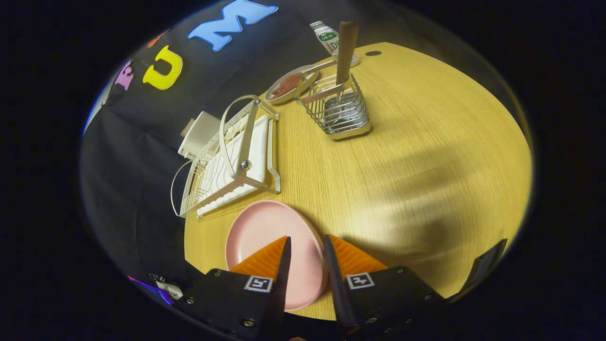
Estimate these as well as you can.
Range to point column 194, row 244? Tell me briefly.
0.422 m from the camera.
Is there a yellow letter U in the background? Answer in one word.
Yes
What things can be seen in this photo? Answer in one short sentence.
There is a plate, a dish rack, a wire basket, a bottle, a bowl-like dish and some colourful letters around a table.
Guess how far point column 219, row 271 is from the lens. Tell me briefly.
0.063 m or so.
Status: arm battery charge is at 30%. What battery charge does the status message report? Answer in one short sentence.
The arm battery charge is at 30%.
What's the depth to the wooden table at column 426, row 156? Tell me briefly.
Approximately 0.134 m.
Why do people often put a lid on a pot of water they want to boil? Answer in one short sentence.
A lid keeps the heat in so the water boils faster.
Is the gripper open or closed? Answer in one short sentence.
The gripper is open, with a gap between its fingers.
